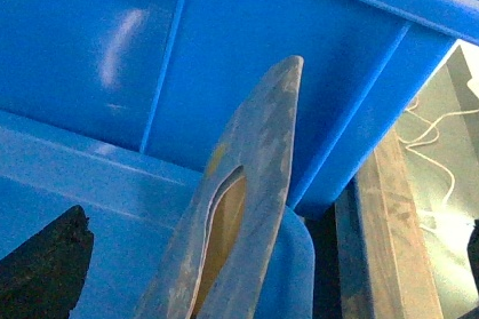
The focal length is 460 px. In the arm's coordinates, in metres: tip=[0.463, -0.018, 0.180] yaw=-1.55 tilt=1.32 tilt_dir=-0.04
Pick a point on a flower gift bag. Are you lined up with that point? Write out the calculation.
Flower gift bag: pixel (260, 157)
Going straight down, the gripper lands at: (278, 221)
Gap right in the image ≈ -0.005 m
Gap up in the image ≈ 0.015 m
Image right, in the arm's axes = (cos(yaw), sin(yaw)) = (cos(-1.55), sin(-1.55)) = (0.021, -1.000)
Image up, in the arm's axes = (-sin(yaw), cos(yaw)) = (1.000, 0.021)
Move = gap right × image right + gap up × image up = -0.005 × (0.021, -1.000) + 0.015 × (1.000, 0.021) = (0.015, 0.005) m
New position = tip + move = (0.463, -0.018) + (0.015, 0.005) = (0.478, -0.013) m
Length of the move = √(0.015² + 0.005²) = 0.016 m
Lined up (within 0.02 m)? 0.016 < 0.02, so yes
